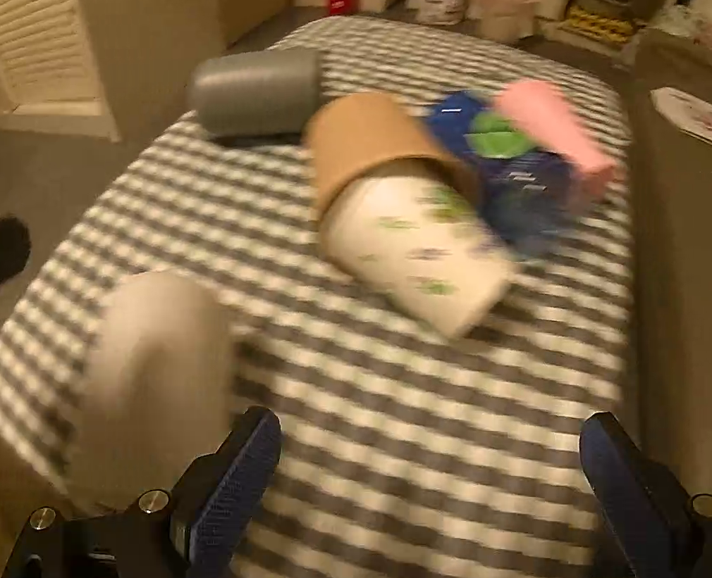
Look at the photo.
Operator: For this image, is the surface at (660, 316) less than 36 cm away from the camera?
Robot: no
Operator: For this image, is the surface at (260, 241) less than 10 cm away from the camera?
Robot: no
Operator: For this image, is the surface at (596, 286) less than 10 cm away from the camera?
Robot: no
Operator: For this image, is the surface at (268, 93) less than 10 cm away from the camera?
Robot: no
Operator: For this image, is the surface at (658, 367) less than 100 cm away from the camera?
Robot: yes
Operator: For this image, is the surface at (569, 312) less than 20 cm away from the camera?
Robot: no
